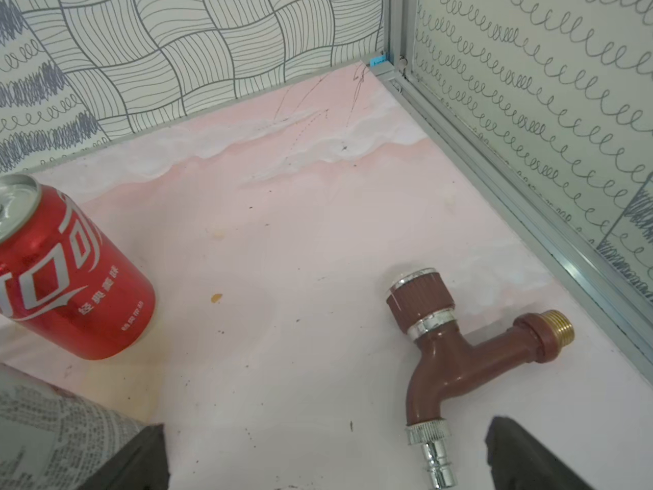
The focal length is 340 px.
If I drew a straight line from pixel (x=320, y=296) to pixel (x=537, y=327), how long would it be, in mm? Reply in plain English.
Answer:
As the crow flies, pixel (x=320, y=296) to pixel (x=537, y=327) is 138mm.
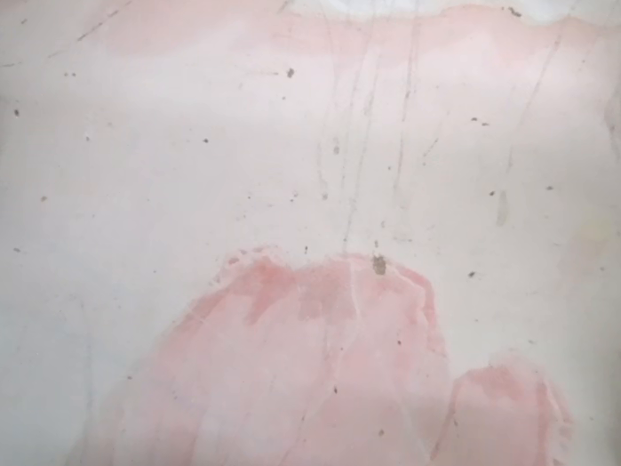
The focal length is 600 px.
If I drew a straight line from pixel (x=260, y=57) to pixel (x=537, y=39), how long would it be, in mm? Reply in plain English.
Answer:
As the crow flies, pixel (x=260, y=57) to pixel (x=537, y=39) is 108mm.
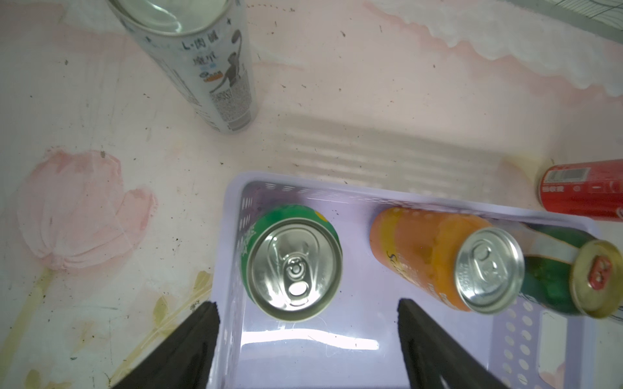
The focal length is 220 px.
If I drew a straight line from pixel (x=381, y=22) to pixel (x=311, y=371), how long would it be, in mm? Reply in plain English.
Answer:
As the crow flies, pixel (x=381, y=22) to pixel (x=311, y=371) is 384mm.
